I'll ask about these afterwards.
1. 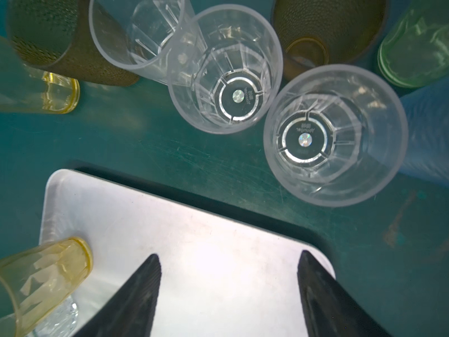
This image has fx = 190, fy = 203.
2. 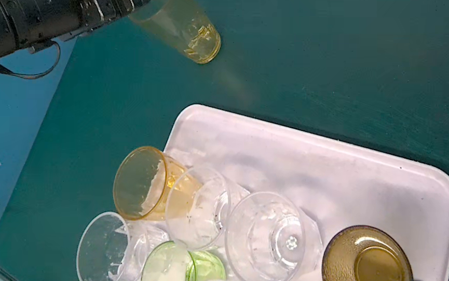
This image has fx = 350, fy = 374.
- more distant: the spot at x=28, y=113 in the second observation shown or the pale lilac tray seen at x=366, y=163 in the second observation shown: The spot at x=28, y=113 in the second observation shown.
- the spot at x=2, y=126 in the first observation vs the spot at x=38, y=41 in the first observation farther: The spot at x=2, y=126 in the first observation.
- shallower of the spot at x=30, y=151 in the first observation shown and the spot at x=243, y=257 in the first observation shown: The spot at x=243, y=257 in the first observation shown.
